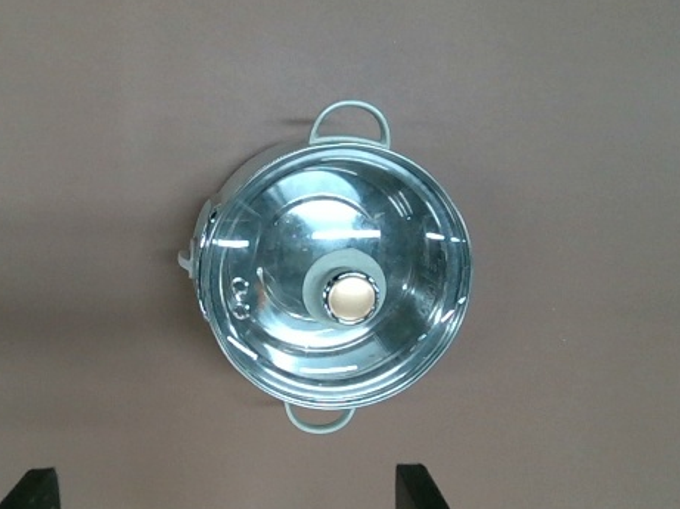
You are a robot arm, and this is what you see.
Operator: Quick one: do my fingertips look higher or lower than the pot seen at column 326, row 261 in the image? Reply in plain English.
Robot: In the image, the fingertips appear lower than the pot seen at column 326, row 261.
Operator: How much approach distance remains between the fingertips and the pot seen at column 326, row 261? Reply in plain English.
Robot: Counting only the direction the gripper points, the pot seen at column 326, row 261 is ahead of the jaw tips by 310mm.
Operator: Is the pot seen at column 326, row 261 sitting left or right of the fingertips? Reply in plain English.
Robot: To line up with the pot seen at column 326, row 261, the gripper must shift right.
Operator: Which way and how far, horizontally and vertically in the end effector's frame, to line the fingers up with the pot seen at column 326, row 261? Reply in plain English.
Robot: The sideways and vertical offset from the gripper's axis to the pot seen at column 326, row 261 is 63mm to the right and 29mm up.
